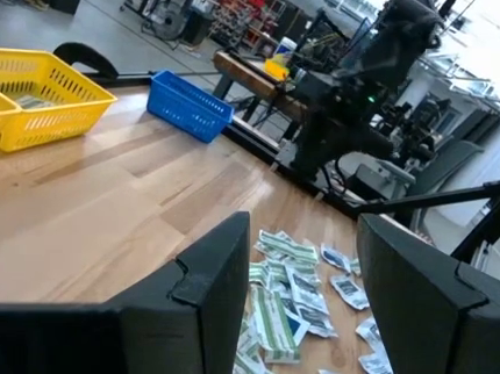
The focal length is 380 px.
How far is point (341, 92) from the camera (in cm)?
54.3
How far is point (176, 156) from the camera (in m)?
0.563
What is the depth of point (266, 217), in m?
0.552
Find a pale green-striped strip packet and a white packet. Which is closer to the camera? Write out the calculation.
Pale green-striped strip packet: at (269, 311), depth ≈ 36.9 cm
White packet: at (351, 292), depth ≈ 49.7 cm
Comparison: 36.9 < 49.7
Closer: pale green-striped strip packet
